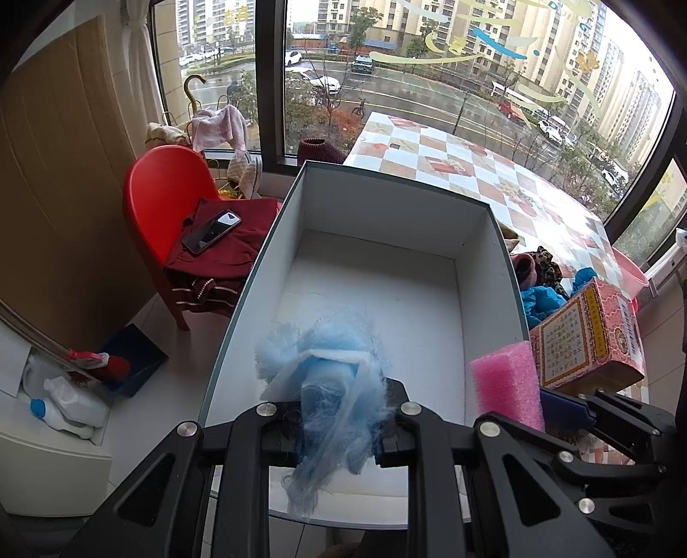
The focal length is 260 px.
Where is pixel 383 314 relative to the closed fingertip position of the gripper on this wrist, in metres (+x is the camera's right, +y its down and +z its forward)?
(0.048, -0.013, 0.137)

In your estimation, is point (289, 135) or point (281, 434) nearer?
point (281, 434)

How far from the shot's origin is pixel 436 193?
247 mm

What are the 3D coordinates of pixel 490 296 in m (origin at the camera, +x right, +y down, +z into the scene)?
(0.148, 0.003, 0.224)

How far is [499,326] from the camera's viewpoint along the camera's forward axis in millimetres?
199

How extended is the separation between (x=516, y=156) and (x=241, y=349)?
116.8cm

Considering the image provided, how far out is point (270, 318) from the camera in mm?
228

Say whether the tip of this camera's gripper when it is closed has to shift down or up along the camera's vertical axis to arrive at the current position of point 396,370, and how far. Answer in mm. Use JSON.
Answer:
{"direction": "down", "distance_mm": 38}

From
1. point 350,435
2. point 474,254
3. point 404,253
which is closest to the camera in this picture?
point 350,435

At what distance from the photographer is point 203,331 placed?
81.9 centimetres

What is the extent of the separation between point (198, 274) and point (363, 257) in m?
0.415

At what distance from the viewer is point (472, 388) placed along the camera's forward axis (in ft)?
0.727

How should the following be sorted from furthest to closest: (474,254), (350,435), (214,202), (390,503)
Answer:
(214,202) → (474,254) → (390,503) → (350,435)

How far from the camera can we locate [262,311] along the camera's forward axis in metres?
0.200

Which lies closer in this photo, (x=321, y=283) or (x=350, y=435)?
(x=350, y=435)

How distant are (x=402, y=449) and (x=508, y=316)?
0.177 m

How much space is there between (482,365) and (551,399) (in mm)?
61

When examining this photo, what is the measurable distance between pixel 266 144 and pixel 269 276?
39.87 inches

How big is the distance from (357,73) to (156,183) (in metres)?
0.759

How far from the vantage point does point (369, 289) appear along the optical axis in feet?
0.927

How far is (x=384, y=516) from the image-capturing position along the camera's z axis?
0.157 metres

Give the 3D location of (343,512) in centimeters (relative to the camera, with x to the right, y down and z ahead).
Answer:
(0.6, 17.7, 15.9)

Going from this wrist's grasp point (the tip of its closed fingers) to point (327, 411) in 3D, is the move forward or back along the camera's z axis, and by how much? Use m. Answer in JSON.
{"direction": "back", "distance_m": 0.057}

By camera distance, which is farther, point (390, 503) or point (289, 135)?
point (289, 135)

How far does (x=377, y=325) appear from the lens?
261 millimetres

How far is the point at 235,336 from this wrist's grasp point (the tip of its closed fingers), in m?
0.062

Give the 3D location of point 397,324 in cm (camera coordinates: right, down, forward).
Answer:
(6.2, 3.2, 26.3)
